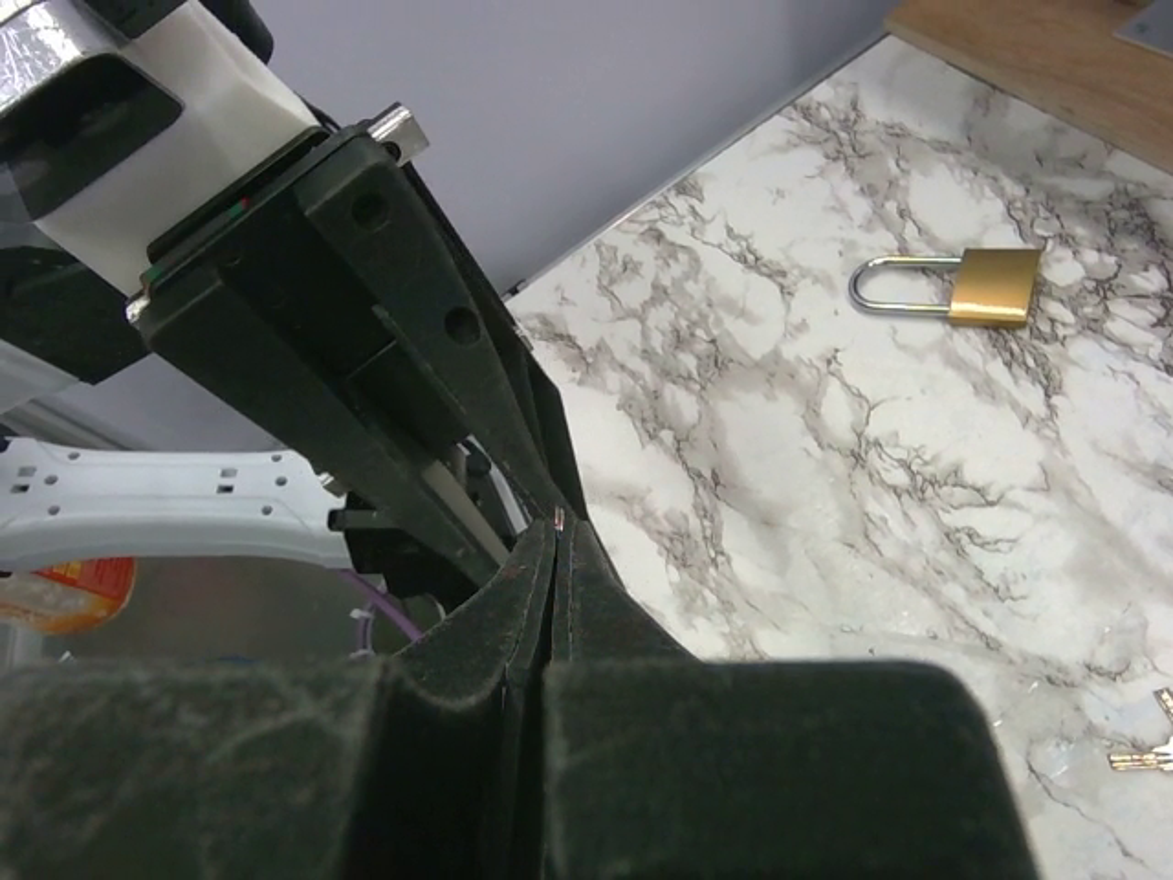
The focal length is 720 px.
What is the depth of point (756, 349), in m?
0.53
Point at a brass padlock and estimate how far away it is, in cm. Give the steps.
Position in the image: (996, 279)
Opposite edges: (849, 288), (1032, 288)
Size in pixels = 1032 - 849 = 183 px
Actual size: about 11.4 cm
Depth = focal length * actual size / size in pixels = 720 * 11.4 / 183 = 44.9 cm
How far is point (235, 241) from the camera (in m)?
0.15
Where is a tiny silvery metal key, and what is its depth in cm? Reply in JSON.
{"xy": [1126, 761], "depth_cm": 32.8}
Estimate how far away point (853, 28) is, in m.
0.67
